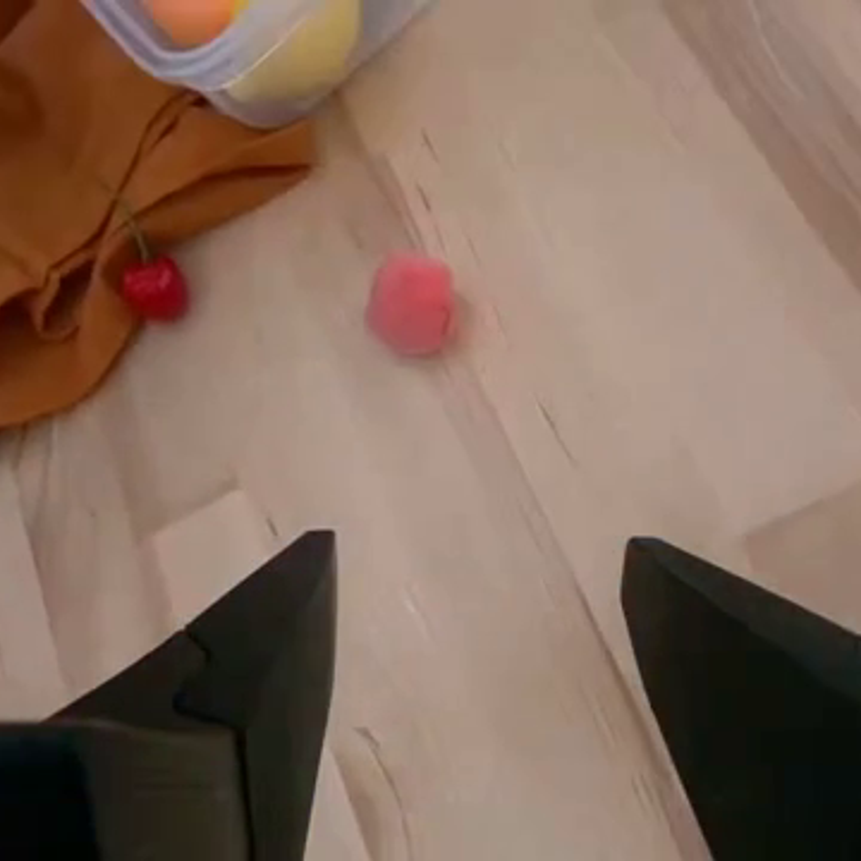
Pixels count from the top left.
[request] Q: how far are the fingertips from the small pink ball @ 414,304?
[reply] 150 mm.
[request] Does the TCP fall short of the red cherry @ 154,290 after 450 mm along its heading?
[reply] Nope.
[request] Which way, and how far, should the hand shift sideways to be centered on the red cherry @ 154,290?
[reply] Left: 99 mm.
